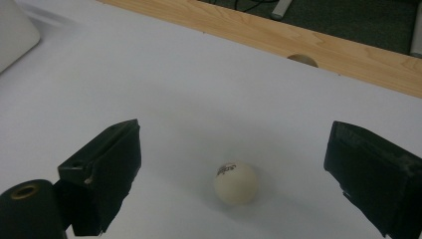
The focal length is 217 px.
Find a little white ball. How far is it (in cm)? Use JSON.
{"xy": [236, 182], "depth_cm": 18.8}
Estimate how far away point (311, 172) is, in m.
0.23
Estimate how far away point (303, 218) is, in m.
0.21
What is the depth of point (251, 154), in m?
0.24
